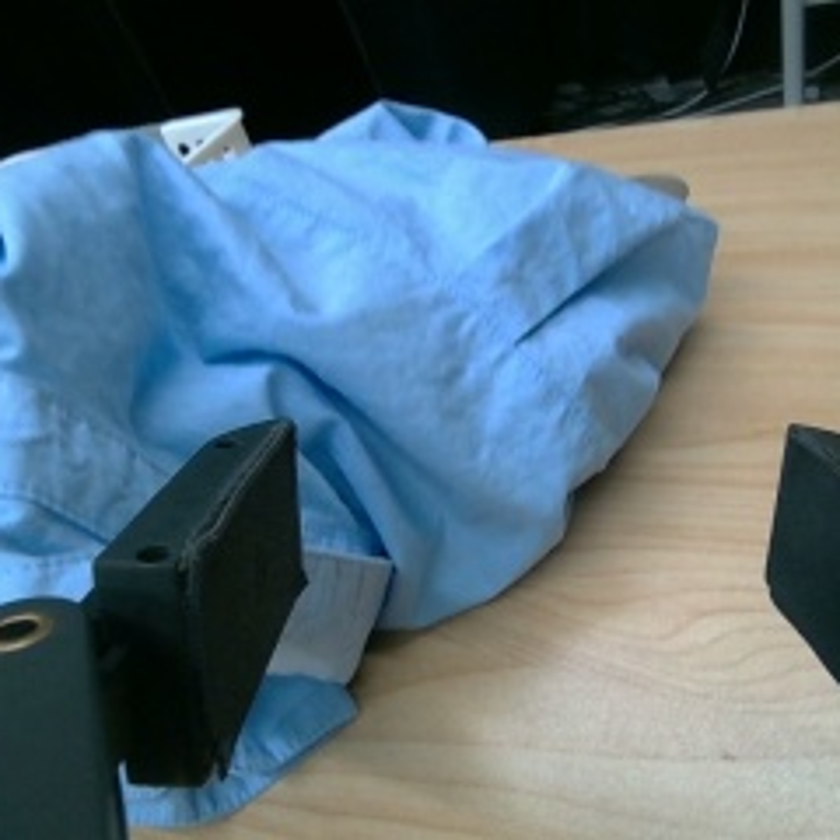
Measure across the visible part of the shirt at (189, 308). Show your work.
Physical span ≈ 16.2 cm
Edge pixels: (24, 155), (497, 593)
Span in the image = sqrt((497 - 24)^2 + (593 - 155)^2) = 645 px
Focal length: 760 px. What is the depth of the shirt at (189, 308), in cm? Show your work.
Depth = focal length * physical span / span in the image = 760 * 16.2 / 645 = 19.1 cm
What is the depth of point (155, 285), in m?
0.187
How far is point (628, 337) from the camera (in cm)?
22.2
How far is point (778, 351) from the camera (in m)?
0.265
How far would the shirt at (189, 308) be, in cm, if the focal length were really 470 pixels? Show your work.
Depth = focal length * physical span / span in the image = 470 * 16.2 / 645 = 11.8 cm
